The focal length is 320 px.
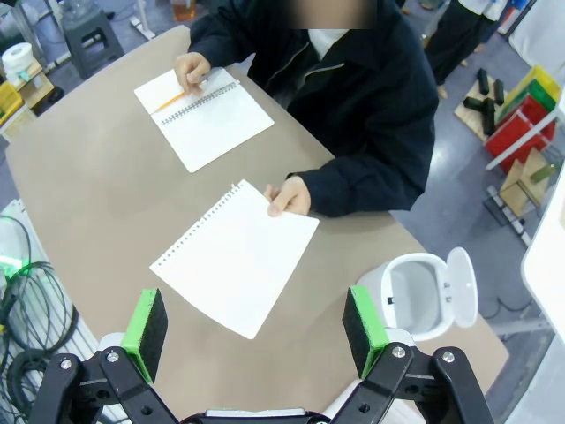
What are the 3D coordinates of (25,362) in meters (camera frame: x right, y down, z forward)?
(-0.624, 0.344, 0.536)

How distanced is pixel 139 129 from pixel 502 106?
2547mm

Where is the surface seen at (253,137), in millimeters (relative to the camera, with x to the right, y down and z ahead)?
(-61, -173, 657)

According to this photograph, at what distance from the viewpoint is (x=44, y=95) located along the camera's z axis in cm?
147.4

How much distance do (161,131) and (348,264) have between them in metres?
0.475

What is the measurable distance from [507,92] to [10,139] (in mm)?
3754

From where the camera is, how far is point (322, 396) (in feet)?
1.671

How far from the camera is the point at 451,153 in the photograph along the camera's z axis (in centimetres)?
183.1

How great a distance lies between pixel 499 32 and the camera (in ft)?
8.218

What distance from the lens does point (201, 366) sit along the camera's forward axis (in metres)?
0.506

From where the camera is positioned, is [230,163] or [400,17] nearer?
[400,17]

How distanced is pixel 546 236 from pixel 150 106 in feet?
3.541

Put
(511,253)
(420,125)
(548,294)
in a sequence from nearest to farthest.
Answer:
(420,125)
(548,294)
(511,253)

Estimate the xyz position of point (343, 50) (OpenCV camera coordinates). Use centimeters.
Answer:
(11.8, -32.8, 55.8)

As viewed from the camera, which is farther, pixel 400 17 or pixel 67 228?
pixel 67 228

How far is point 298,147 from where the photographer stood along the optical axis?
66.1cm

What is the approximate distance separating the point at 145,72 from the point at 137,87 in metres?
0.049

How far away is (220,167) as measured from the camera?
62.7 centimetres

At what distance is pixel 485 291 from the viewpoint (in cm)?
155.1

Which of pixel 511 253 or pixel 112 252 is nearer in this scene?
pixel 112 252

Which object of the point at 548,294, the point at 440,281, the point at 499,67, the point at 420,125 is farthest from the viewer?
the point at 499,67

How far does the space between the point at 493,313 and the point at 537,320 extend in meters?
0.845

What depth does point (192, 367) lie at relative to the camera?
50.4 centimetres
